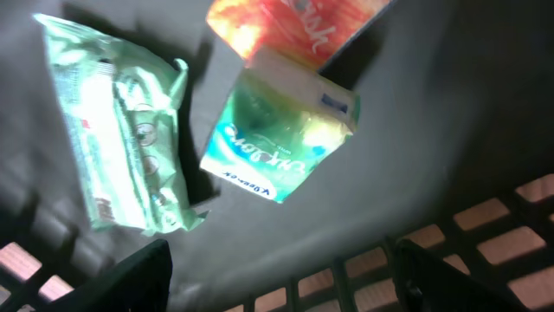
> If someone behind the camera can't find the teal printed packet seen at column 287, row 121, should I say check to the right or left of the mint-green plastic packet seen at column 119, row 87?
right
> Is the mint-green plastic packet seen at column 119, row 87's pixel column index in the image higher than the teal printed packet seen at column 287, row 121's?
no
